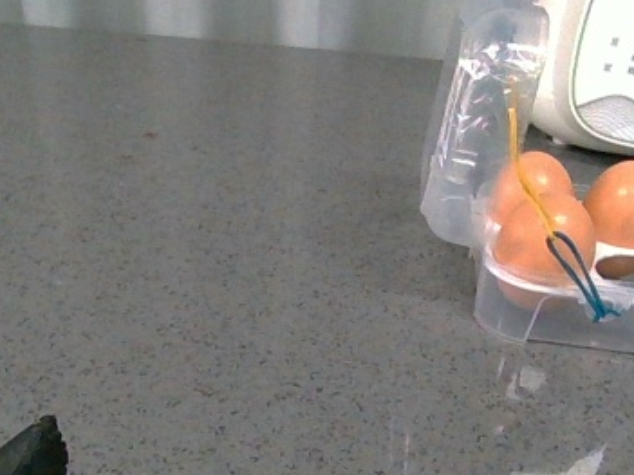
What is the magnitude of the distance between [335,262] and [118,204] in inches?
5.57

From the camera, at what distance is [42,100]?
1.946 feet

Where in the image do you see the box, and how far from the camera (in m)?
[622,324], 0.320 m

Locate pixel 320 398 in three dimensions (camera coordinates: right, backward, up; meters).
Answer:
(0.001, -0.290, -0.066)

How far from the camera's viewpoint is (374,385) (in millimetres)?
300

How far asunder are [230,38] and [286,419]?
0.591 metres

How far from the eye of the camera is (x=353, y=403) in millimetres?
288

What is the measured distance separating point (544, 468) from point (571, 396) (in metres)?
0.048

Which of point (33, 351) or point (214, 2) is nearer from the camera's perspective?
point (33, 351)

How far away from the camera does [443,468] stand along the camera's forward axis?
261 mm

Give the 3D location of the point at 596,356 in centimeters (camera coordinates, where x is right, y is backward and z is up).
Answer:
(12.7, -32.8, -5.4)

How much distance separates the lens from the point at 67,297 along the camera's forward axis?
1.125 feet

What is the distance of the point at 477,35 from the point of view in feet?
1.020

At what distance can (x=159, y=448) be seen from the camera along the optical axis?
26.0 centimetres

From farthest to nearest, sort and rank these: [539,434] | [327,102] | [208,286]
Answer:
1. [327,102]
2. [208,286]
3. [539,434]

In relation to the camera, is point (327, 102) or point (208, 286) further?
point (327, 102)

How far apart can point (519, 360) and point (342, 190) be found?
18.6 cm

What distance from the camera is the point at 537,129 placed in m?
0.583
